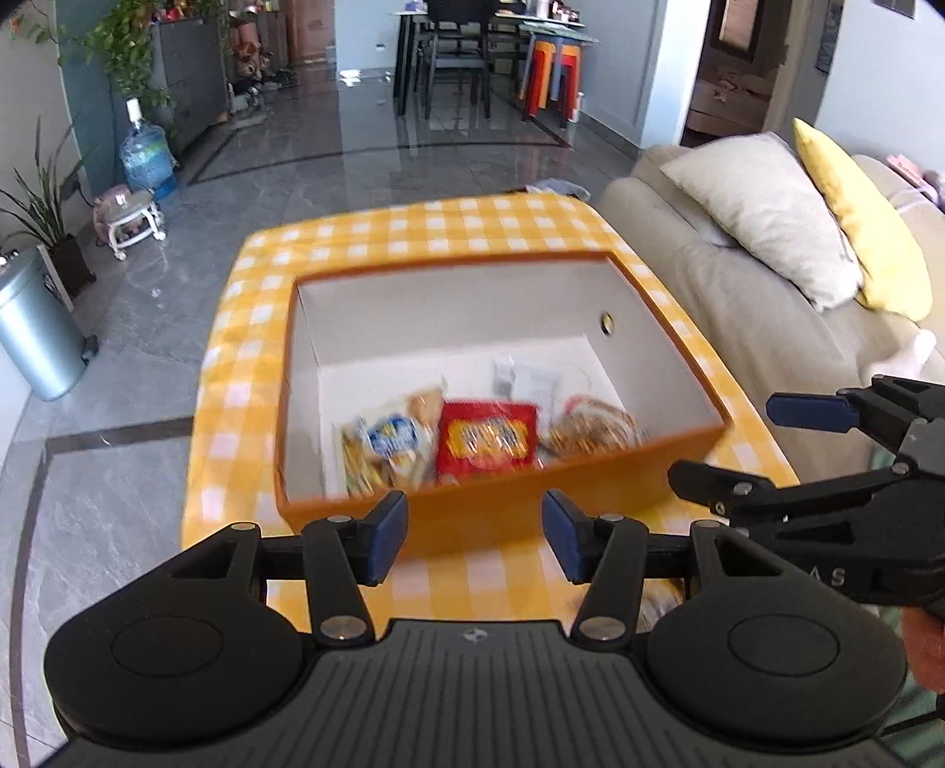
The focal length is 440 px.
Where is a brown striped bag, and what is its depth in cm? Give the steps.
Pixel: (594, 432)
Opposite edges: (548, 431), (632, 417)
Size in the image = √((632 − 548)² + (431 − 417)²) = 85 px
Actual size ≈ 6.8 cm
Depth = focal length × actual size / size in the image = 440 × 6.8 / 85 = 35.2 cm
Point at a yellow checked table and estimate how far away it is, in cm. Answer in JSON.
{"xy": [449, 231], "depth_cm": 59.4}
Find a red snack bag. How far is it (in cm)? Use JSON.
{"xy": [488, 438], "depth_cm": 34.0}
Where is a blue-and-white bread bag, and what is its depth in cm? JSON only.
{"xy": [384, 443], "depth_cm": 30.2}
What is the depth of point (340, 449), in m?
0.35
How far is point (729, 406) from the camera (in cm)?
41.9
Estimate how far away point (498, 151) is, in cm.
195.4
